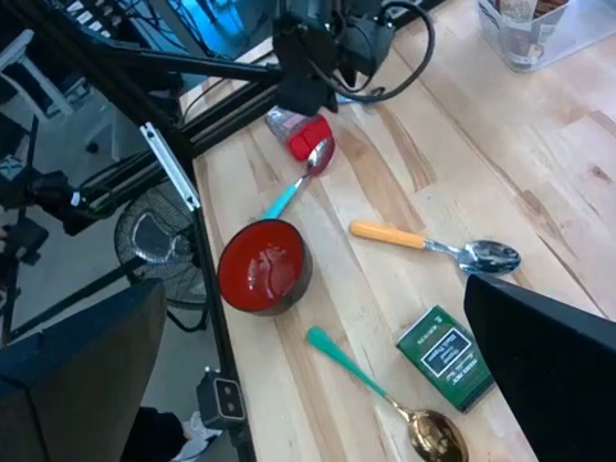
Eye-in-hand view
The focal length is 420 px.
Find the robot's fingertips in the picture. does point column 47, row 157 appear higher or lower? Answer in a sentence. In the picture, point column 47, row 157 appears higher than the robot's fingertips.
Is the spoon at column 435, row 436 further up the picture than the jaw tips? No.
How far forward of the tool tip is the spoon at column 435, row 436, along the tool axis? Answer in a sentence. Along where the gripper points, the separation between its tips and the spoon at column 435, row 436 is 0.177 meters.
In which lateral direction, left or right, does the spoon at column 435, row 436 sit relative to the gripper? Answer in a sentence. The spoon at column 435, row 436 lies to the gripper's right.
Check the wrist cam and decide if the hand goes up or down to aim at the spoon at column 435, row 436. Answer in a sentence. In the camera picture, the jaws need to travel toward the spoon at column 435, row 436 by going down.
